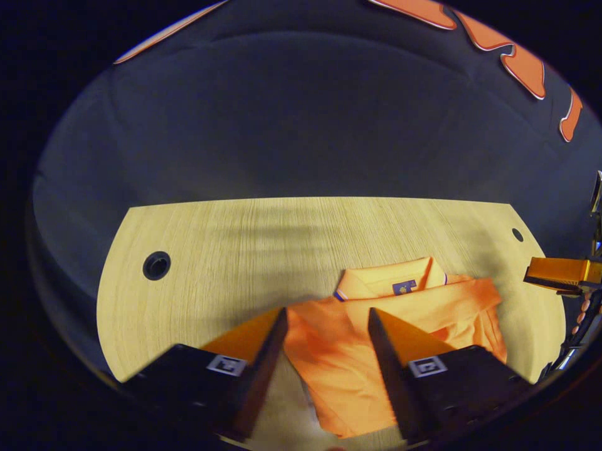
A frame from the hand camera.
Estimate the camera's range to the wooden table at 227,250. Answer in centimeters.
31.3 centimeters

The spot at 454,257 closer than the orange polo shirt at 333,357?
no

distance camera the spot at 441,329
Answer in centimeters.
19.6 centimeters

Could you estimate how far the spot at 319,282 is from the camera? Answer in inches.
10.9 inches

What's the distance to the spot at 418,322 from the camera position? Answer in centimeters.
21.0 centimeters

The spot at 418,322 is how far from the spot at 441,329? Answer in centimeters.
4.3 centimeters

